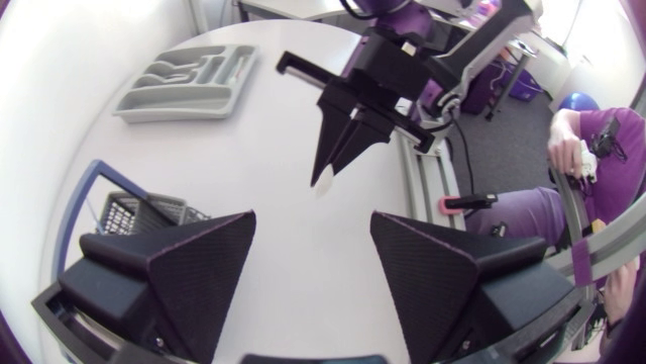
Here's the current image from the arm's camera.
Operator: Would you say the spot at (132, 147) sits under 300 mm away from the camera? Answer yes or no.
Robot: No
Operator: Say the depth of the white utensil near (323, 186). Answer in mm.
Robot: 204 mm
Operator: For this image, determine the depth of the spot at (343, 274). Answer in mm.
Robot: 295 mm
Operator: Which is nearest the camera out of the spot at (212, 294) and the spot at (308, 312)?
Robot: The spot at (212, 294)
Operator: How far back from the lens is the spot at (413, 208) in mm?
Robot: 317 mm
